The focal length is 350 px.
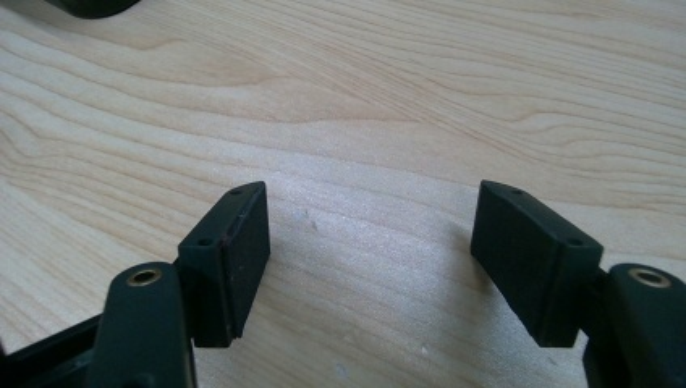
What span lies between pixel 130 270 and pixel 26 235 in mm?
79

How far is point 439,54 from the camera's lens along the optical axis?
147mm

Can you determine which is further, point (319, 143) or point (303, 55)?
point (303, 55)

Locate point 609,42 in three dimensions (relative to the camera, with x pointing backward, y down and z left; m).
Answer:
(-0.149, -0.065, -0.114)

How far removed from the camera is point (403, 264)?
0.106m

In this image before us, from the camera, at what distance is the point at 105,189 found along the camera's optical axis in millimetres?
119

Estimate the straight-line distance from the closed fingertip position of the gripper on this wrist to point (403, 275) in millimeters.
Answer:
22

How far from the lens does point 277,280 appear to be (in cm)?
10.4

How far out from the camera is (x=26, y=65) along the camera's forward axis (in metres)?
0.148

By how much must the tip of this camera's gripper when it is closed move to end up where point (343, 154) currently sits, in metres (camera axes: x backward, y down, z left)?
(-0.012, -0.020, 0.008)

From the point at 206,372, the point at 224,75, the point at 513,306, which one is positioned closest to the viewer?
the point at 513,306

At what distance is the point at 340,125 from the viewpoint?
130mm

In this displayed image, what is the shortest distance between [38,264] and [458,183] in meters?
0.135

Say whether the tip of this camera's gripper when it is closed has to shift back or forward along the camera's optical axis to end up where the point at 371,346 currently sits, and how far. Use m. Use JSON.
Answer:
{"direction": "back", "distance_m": 0.017}

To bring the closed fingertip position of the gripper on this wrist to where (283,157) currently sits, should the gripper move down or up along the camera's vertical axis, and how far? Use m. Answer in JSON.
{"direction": "up", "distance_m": 0.019}

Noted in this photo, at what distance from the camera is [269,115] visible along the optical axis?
13.3cm

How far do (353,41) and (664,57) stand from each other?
12.8 centimetres

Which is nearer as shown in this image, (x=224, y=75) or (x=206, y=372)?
(x=206, y=372)

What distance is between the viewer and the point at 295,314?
10.0cm

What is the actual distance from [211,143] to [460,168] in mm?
89

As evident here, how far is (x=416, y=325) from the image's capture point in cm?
9.8

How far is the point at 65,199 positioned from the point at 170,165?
36mm

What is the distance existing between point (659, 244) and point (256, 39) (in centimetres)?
16.5

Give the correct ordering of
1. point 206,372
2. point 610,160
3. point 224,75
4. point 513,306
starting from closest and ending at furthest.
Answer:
1. point 513,306
2. point 206,372
3. point 610,160
4. point 224,75

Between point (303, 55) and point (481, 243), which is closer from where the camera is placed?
point (481, 243)

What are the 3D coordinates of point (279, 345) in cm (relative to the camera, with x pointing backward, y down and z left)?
(-9.6, 4.1, 1.7)

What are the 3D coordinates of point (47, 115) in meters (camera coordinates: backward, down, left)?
(-0.135, -0.030, 0.114)
